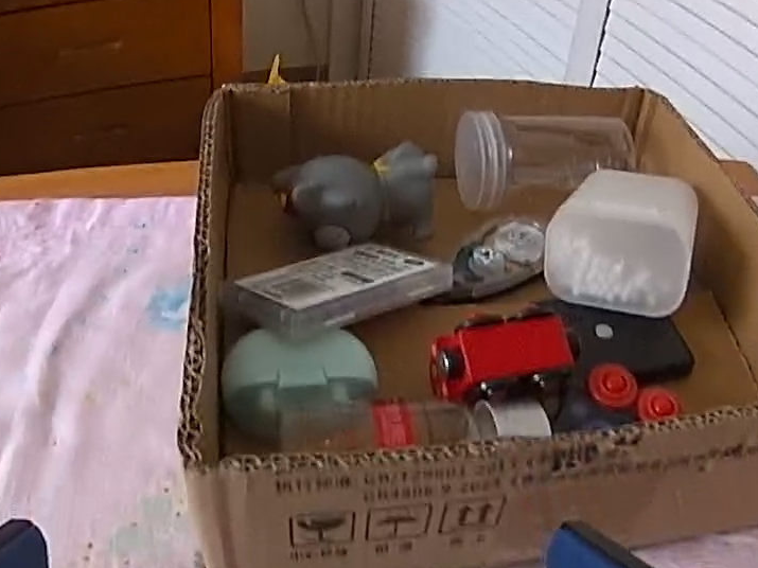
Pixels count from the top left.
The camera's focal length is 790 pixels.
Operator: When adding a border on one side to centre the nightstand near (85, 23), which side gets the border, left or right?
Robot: Left.
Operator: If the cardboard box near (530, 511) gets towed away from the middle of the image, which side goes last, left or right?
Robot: Left.
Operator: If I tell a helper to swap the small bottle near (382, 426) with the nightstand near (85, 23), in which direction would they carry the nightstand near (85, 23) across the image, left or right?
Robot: Right.
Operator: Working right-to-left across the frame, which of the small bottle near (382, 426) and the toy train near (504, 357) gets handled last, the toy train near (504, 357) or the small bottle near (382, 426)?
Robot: The small bottle.
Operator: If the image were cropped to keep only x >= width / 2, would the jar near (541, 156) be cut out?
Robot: No.
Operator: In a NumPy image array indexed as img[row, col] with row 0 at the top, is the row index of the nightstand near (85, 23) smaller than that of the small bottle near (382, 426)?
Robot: Yes.
